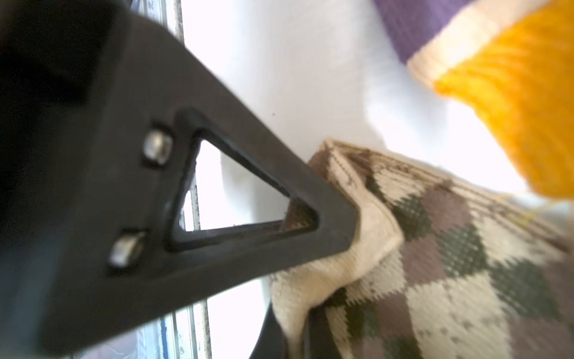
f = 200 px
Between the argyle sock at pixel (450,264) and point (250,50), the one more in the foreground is the argyle sock at pixel (450,264).
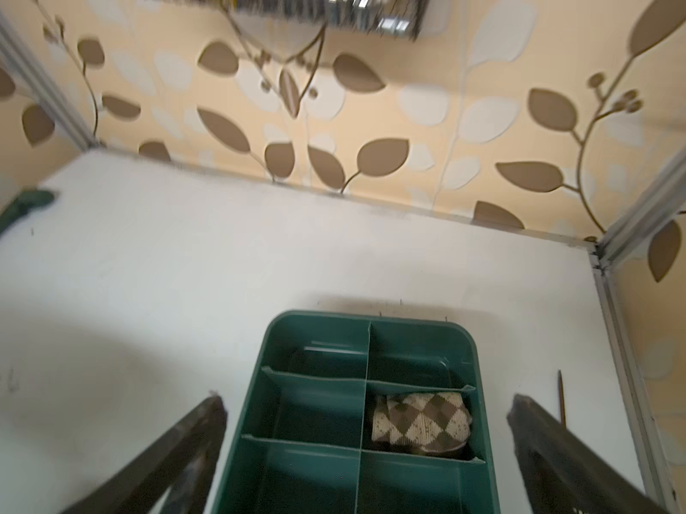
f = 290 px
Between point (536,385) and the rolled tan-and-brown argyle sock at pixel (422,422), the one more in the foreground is the rolled tan-and-brown argyle sock at pixel (422,422).
